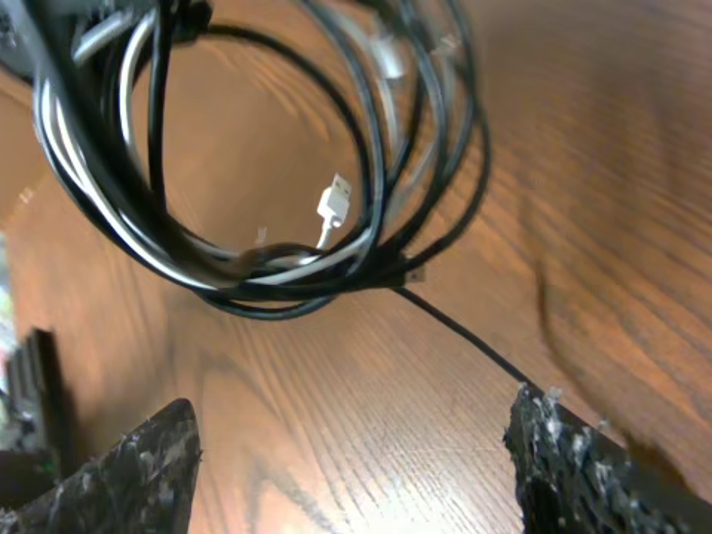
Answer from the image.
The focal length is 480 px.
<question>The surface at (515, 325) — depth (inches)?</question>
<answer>11.4</answer>
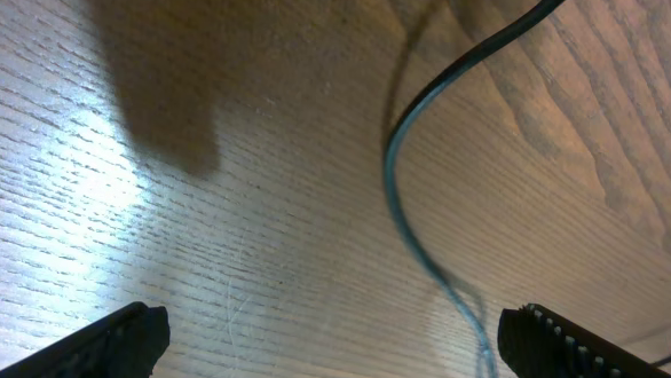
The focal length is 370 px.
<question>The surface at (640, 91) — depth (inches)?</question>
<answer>7.0</answer>
